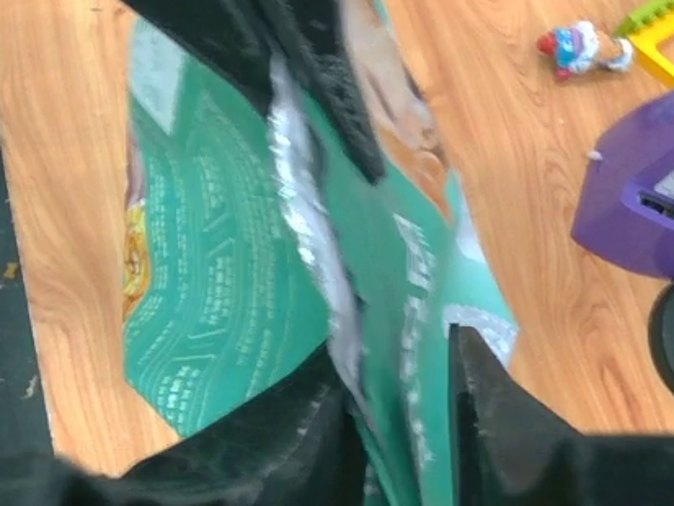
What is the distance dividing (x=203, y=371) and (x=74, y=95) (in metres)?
0.335

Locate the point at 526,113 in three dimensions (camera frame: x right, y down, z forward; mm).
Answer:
(150, -111, 540)

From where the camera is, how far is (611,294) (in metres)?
0.502

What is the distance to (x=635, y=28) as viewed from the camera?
0.553 meters

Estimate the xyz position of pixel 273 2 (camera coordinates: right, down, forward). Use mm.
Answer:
(-9, -38, 108)

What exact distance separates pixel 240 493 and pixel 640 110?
1.630ft

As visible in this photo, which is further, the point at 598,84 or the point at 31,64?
the point at 598,84

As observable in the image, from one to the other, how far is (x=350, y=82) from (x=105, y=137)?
1.327 ft

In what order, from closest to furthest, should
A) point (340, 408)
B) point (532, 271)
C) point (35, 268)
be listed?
point (340, 408) → point (35, 268) → point (532, 271)

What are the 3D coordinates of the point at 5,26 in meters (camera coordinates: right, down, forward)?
(-0.223, -0.154, 0.511)

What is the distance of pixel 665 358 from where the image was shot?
479 mm

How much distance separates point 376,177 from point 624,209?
0.363 metres

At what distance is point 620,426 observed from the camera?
47.3 cm

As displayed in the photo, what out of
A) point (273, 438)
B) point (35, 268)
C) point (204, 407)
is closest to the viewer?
point (273, 438)

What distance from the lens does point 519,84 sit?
54.7 cm

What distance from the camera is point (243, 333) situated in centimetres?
22.5

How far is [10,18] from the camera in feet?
1.683

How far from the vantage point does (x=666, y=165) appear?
1.404 feet

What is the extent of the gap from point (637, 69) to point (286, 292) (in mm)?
471

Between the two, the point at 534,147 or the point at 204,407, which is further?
the point at 534,147

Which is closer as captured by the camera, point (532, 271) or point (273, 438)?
point (273, 438)

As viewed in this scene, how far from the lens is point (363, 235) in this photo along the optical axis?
13.4 centimetres

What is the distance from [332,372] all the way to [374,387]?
1.2 centimetres
